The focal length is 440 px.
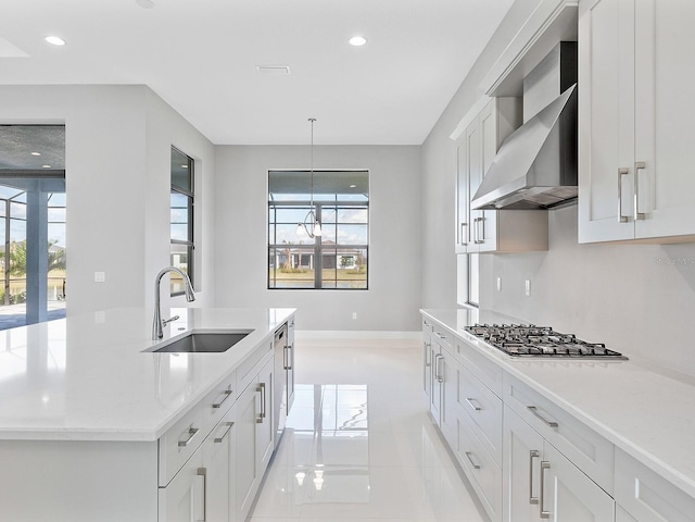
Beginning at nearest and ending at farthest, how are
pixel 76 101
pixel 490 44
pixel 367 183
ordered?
pixel 490 44
pixel 76 101
pixel 367 183

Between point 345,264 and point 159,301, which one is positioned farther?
point 345,264

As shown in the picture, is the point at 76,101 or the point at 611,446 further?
the point at 76,101

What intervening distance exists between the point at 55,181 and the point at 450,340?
4.93 m

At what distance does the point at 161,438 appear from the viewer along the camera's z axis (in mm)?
1136

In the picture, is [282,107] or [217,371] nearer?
[217,371]

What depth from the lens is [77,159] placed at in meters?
4.71

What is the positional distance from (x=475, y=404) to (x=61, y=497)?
1.81m

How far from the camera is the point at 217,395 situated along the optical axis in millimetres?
1594

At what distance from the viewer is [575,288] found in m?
2.40

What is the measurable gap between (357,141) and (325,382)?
3821mm

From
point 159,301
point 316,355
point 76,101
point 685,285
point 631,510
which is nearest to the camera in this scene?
point 631,510

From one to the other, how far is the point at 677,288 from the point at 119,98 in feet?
16.7

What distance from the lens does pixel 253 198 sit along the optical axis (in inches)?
281

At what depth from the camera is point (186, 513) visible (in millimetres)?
1280

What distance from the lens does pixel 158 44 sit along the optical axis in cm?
375

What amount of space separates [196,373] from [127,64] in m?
3.78

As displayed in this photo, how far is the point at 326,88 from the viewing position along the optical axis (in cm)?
471

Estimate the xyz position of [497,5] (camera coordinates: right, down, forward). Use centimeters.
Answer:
(109, -184, 318)

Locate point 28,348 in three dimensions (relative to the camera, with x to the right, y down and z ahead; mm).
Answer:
(-1435, 394, 1979)

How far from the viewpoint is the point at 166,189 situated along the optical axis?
17.2 ft

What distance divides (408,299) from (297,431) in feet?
13.3

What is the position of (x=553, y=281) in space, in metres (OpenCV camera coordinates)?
(1.25, 0.12, 2.67)
